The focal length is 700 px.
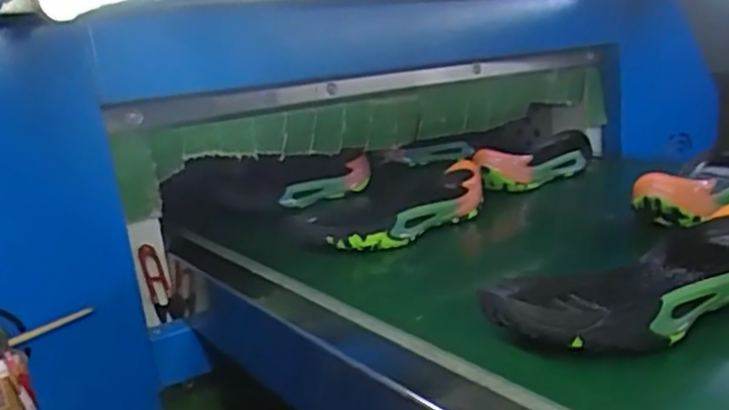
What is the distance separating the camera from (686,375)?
0.410m

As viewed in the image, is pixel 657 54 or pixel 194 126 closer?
pixel 194 126

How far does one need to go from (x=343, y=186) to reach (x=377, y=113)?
0.122 m

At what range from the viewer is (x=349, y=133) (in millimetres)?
910

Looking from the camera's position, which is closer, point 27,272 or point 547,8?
point 27,272

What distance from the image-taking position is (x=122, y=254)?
76.6 cm

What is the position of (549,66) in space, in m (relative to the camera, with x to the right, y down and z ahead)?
(0.274, -0.204, 1.035)

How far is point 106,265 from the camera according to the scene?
765 mm

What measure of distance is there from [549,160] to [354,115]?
269mm

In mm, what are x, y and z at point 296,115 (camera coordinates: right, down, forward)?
(-80, -106, 843)

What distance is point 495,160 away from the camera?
0.885 meters

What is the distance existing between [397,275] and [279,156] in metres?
0.247

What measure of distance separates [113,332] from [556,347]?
0.513 metres

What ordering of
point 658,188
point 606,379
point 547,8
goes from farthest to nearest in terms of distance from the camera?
point 547,8 > point 658,188 > point 606,379

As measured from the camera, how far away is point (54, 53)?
2.282 feet

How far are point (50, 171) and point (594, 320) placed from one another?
574 millimetres

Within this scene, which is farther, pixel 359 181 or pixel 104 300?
pixel 359 181

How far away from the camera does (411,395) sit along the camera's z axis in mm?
420

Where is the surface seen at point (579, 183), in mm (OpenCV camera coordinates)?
(303, -30, 978)

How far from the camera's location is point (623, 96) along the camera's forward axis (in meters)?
1.110

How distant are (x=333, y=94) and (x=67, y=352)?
1.408ft

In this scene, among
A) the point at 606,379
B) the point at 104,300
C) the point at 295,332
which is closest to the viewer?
the point at 606,379

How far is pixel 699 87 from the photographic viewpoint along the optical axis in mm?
1117
